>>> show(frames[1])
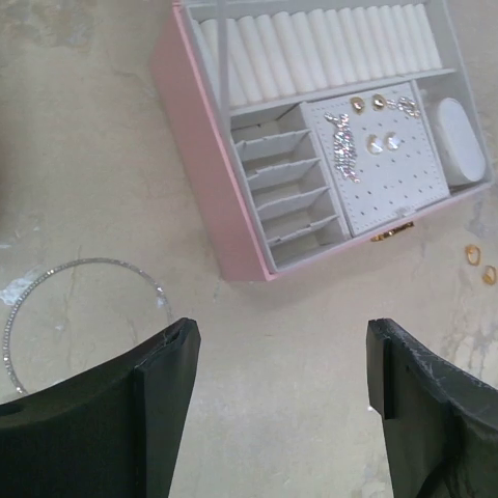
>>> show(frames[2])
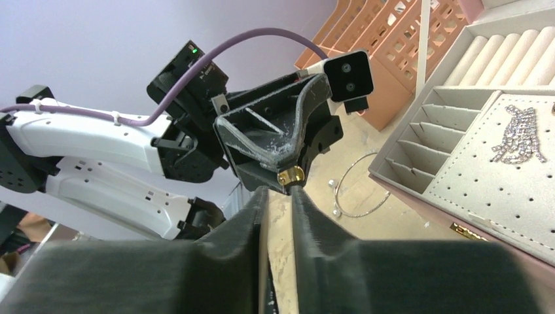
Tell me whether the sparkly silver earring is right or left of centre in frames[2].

right

